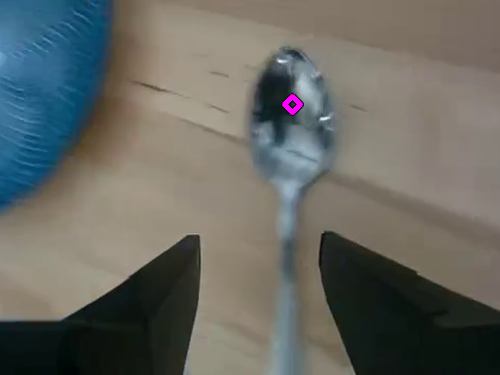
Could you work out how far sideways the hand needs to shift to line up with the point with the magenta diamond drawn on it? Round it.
Right by 0.02 meters.
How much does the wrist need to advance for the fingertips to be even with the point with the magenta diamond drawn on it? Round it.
~0.06 meters.
